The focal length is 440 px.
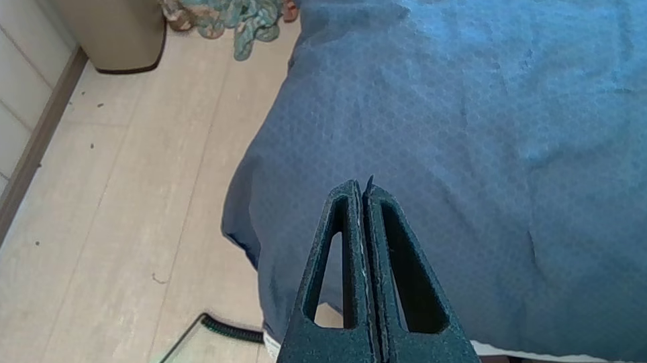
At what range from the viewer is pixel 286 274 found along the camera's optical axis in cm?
36.1

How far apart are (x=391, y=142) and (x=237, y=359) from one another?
0.713 metres

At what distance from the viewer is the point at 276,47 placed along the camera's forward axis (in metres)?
1.242

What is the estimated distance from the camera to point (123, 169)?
3.552 feet

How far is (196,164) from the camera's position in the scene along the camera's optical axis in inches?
42.68

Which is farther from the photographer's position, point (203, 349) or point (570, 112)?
point (203, 349)

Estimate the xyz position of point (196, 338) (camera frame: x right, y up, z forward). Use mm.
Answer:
(-265, -329, 886)

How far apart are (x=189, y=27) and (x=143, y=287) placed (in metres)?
0.769

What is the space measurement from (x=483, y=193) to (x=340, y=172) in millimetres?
102

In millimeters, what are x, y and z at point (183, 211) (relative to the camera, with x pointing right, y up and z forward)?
(-330, -71, 1021)

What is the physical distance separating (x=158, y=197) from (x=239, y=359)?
433mm

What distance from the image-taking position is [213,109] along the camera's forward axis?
1.162 meters

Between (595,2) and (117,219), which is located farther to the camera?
(117,219)

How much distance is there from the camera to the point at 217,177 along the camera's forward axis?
106.3cm

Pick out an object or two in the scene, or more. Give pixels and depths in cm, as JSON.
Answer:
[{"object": "patterned cloth", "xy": [227, 0], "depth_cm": 127.3}]

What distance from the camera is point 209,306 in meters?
0.917

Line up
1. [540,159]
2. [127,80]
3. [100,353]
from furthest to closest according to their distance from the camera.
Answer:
[127,80] → [100,353] → [540,159]

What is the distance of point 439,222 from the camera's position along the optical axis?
1.030 ft
